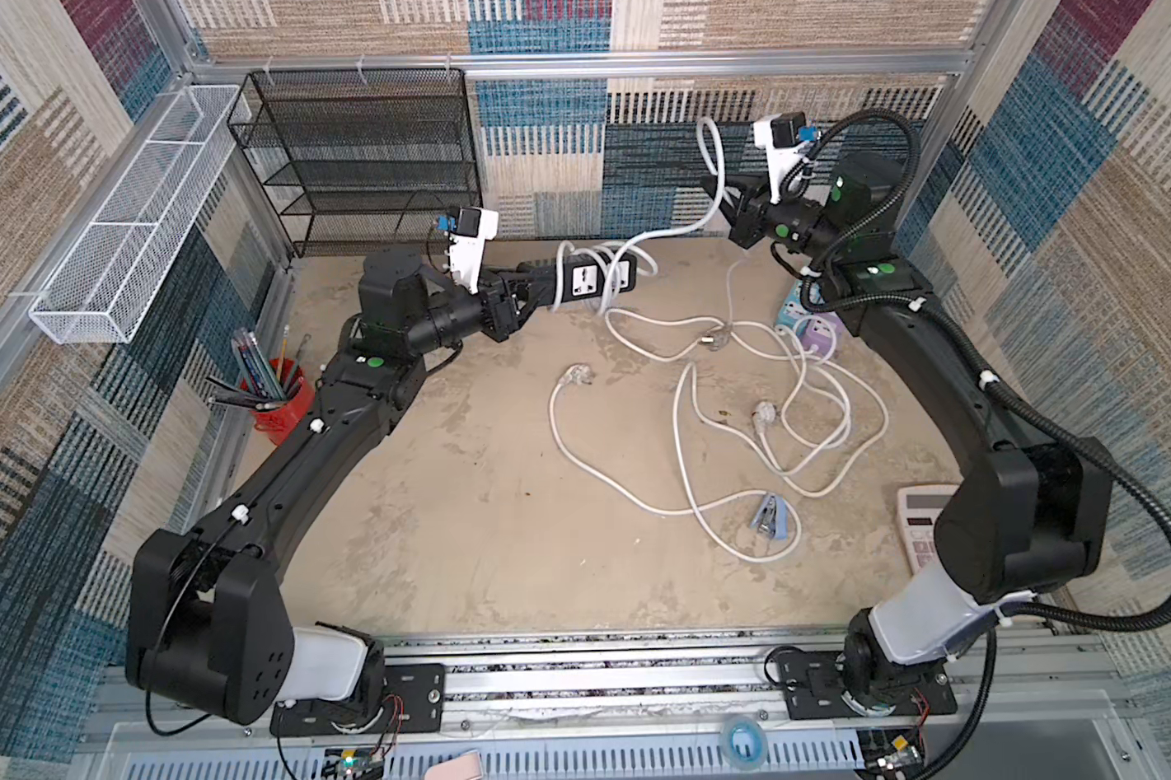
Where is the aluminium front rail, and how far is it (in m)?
(562, 705), 0.752 m
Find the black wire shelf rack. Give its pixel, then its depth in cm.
(325, 141), 108.3 cm
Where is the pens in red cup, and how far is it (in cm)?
(263, 388), 91.9 cm
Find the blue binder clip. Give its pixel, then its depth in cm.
(772, 517), 86.5 cm
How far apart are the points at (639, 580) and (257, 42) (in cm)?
95.1
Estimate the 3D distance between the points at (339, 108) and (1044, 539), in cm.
105.3
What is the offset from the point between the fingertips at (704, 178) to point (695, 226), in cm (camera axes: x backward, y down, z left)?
6.0, 6.7, 2.4
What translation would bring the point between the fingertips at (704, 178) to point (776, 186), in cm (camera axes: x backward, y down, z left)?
9.0, 2.7, -5.9
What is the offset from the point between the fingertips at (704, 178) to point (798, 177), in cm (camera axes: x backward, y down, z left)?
9.7, 1.9, -8.0
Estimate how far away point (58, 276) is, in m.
0.669
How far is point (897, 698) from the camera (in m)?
0.693
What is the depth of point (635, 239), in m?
0.732
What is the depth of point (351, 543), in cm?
87.2
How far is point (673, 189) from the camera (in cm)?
119.0
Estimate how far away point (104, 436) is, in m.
0.778
